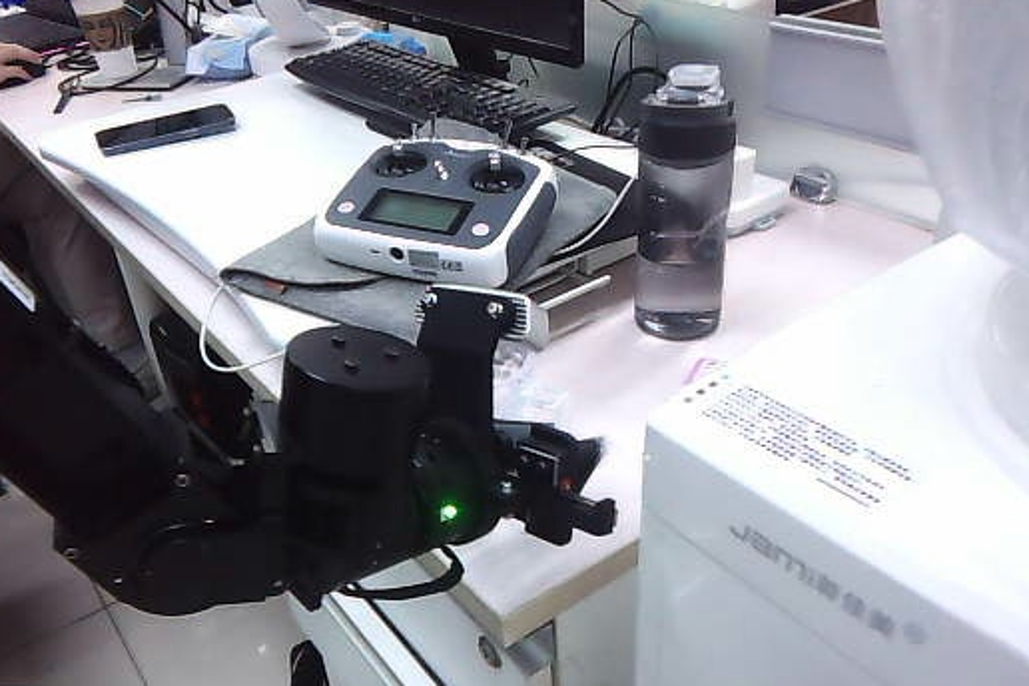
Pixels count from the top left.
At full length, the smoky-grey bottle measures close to 21.1cm.
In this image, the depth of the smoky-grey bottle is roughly 68.4cm.
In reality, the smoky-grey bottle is 6.7cm wide.
